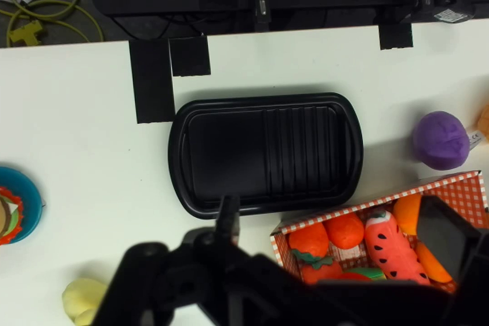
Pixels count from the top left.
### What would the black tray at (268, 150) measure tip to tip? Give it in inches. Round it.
Roughly 10 in

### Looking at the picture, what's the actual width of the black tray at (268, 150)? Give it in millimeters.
Roughly 156 mm

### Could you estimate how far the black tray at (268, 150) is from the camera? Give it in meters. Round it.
Roughly 0.47 m

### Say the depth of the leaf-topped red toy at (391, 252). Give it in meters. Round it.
Roughly 0.44 m

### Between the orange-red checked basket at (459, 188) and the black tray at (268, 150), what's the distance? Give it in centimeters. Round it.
Roughly 26 cm

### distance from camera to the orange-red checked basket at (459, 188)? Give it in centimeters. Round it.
Roughly 44 cm

